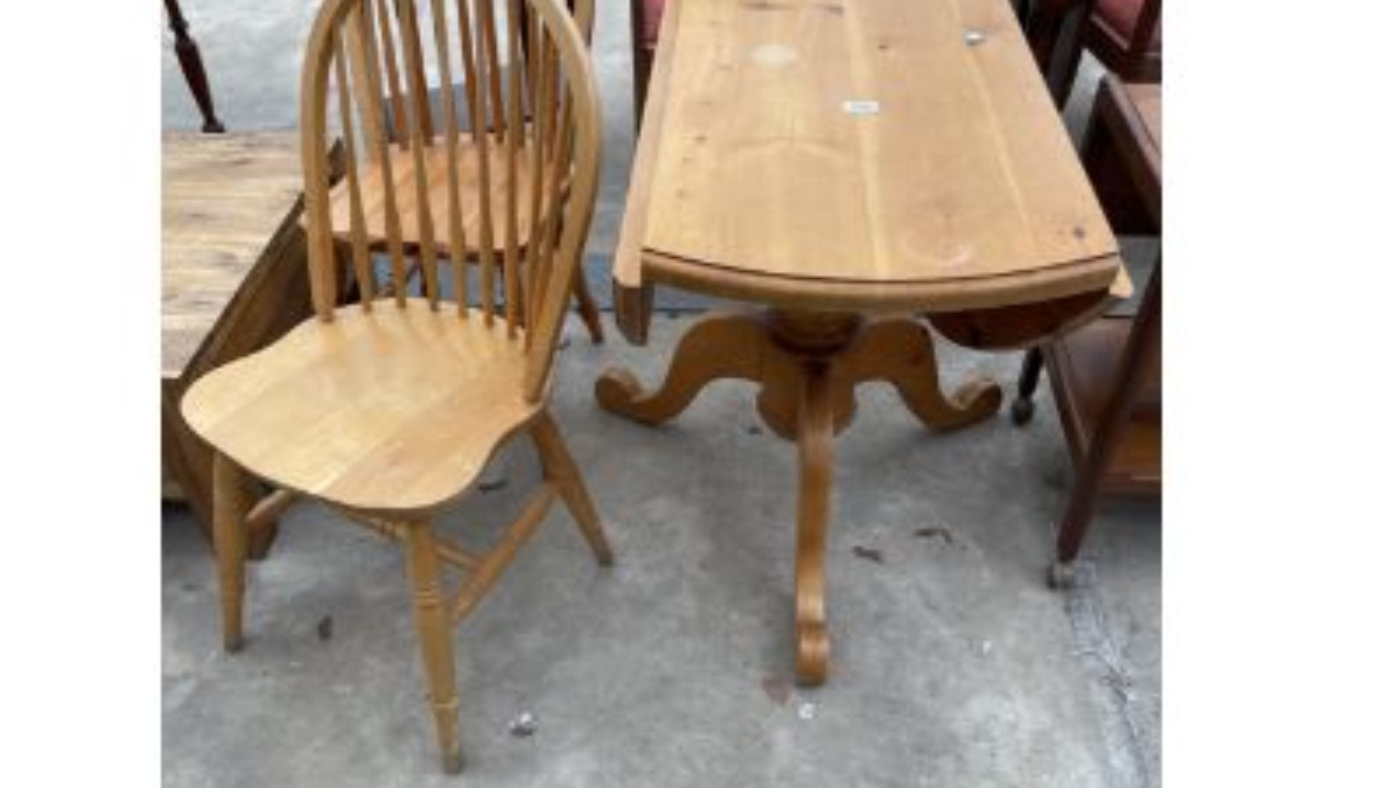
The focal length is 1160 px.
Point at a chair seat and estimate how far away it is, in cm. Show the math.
Location: (369, 408)
Opposite edges: (190, 422), (540, 404)
Span in pixels = √((540 - 190)² + (422 - 404)²) = 350 px
Actual span ≈ 38.1 cm
Distance from the camera = focal length · actual span / span in pixels = 1160 · 38.1 / 350 = 126.3 cm
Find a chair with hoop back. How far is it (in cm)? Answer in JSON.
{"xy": [463, 250], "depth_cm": 136.8}
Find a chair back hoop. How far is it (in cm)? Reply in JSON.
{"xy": [449, 138], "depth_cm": 124.3}
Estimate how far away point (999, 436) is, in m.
1.832
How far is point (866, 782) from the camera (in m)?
1.384
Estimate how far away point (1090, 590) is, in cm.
159.1
